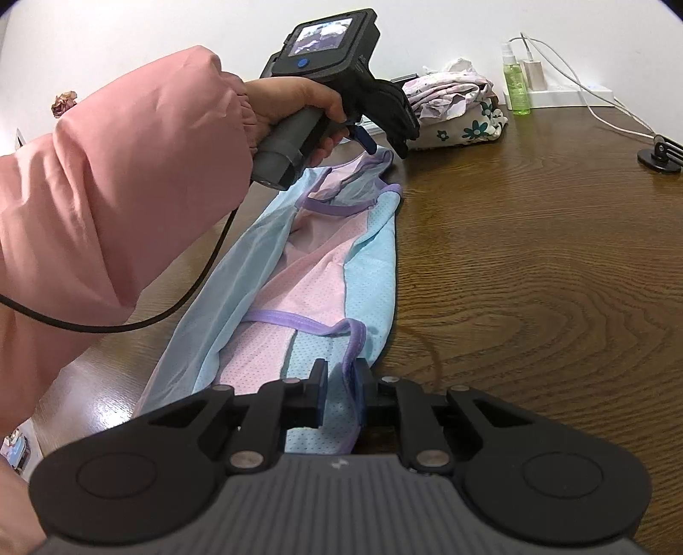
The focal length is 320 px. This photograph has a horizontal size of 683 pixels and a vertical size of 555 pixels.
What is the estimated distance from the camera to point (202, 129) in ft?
0.529

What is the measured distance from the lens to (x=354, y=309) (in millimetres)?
212

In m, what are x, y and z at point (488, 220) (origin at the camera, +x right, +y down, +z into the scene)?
(0.119, -0.057, 0.235)

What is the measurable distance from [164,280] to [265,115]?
1.039 feet

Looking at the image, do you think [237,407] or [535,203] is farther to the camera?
[535,203]

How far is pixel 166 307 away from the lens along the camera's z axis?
1.154 feet

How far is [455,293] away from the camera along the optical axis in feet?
0.635

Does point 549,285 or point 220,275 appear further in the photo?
point 220,275

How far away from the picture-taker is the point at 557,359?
0.131m

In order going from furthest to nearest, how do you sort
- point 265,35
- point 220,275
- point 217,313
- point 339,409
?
point 265,35 > point 220,275 > point 217,313 > point 339,409

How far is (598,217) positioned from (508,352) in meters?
0.150

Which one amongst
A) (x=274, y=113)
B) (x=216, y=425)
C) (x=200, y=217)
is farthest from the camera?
(x=274, y=113)

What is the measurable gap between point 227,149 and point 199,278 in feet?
0.696

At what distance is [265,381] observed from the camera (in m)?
0.196

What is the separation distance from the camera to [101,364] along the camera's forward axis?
320 millimetres

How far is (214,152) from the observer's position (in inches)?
6.93

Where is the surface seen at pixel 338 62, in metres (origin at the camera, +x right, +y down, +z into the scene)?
(-0.003, -0.192, 0.220)

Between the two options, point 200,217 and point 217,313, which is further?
point 217,313

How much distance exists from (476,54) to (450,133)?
0.284m

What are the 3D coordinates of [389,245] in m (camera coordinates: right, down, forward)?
(0.038, -0.036, 0.250)

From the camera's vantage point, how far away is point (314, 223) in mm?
330

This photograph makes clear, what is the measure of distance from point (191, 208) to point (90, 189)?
0.071 metres
